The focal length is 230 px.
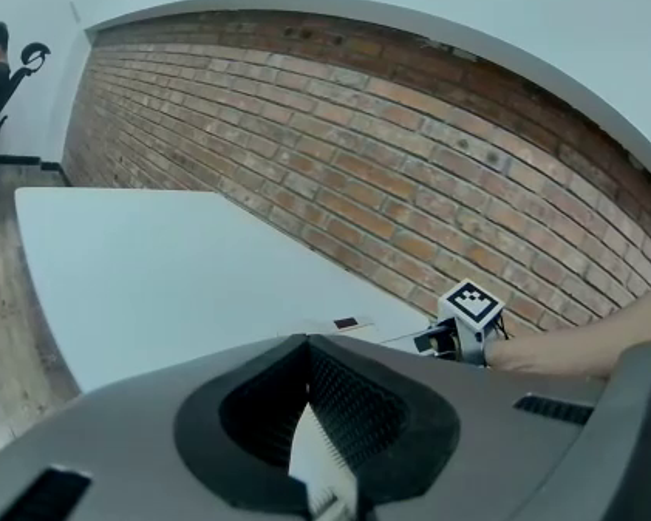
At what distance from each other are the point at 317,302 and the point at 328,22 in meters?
0.81

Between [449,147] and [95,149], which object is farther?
[95,149]

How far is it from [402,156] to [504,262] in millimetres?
382

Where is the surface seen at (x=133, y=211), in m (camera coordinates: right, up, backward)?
(-0.412, 0.094, -0.400)

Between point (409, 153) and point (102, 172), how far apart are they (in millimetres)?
1667

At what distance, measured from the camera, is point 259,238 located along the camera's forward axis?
58.9 cm

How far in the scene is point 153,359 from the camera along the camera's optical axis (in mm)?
205

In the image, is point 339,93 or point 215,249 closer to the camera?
point 215,249

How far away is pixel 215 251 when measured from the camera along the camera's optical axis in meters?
0.44

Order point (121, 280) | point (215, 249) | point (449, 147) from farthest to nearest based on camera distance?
1. point (449, 147)
2. point (215, 249)
3. point (121, 280)

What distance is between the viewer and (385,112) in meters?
0.54

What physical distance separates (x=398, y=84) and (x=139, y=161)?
3.810 ft

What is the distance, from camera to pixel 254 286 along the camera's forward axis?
16.06 inches

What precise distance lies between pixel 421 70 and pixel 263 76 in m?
0.49

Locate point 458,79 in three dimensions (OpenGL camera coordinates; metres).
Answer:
(0.360, 0.450, -0.457)

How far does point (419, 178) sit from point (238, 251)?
0.47 metres

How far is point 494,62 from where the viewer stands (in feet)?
1.35

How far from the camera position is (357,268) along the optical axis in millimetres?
658

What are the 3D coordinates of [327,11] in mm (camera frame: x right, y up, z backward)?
(23, 697, -440)

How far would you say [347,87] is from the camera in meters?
0.55

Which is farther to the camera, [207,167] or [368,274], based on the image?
[207,167]

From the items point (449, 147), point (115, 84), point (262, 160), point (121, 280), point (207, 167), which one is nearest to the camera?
point (121, 280)

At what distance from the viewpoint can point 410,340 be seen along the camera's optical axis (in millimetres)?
254
